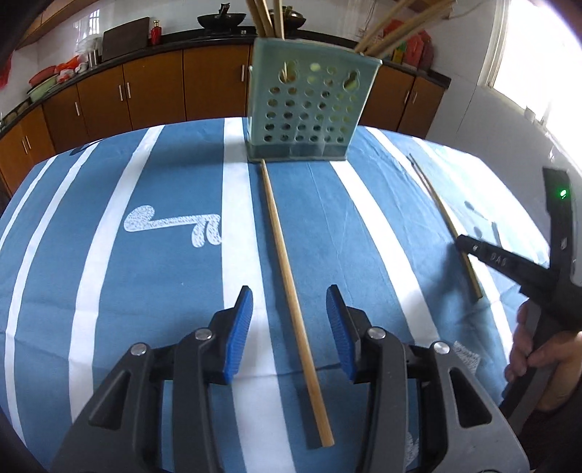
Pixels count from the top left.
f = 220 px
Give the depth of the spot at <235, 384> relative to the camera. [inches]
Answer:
4.2 in
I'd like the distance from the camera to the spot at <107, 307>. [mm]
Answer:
117 mm
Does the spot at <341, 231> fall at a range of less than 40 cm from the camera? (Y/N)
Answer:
Y
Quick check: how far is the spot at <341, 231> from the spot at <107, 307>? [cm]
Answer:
20.4 cm
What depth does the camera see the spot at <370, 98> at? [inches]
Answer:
49.2 in
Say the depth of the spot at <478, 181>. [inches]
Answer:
14.3 in
